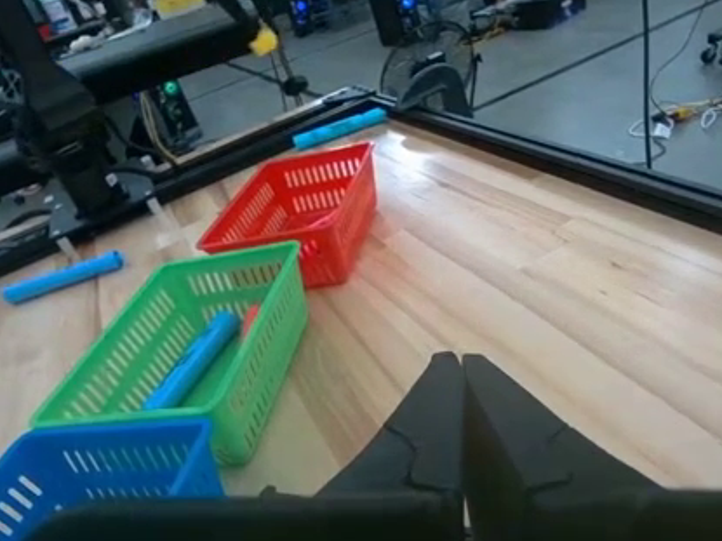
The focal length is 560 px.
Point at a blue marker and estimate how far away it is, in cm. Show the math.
Position in the image: (33, 287)
Edge pixels: (3, 298), (122, 257)
Span in pixels = √((122 − 3)² + (298 − 257)²) = 126 px
Actual span ≈ 12.4 cm
Distance from the camera = focal length × actual span ÷ span in pixels = 560 × 12.4 ÷ 126 = 55.1 cm
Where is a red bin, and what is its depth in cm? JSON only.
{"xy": [303, 202], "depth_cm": 53.6}
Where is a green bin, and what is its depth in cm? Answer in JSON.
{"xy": [195, 287], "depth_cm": 41.0}
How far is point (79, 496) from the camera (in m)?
0.292
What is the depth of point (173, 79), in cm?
92.9
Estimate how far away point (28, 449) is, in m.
0.279
